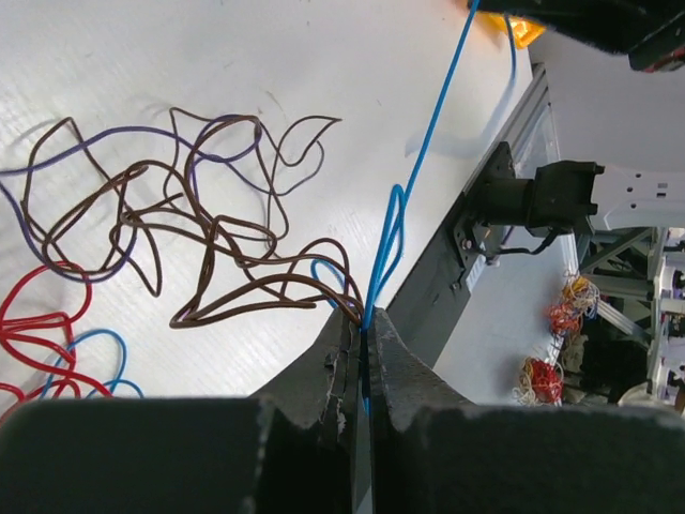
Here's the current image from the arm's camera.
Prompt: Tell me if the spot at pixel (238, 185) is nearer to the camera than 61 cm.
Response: Yep

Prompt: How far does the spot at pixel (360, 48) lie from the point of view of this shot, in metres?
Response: 0.407 m

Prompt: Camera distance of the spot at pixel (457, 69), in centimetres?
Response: 54.0 cm

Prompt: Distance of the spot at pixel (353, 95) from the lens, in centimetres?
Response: 40.8 cm

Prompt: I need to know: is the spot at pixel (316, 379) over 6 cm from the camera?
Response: Yep

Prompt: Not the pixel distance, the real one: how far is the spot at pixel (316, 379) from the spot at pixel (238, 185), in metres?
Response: 0.262 m

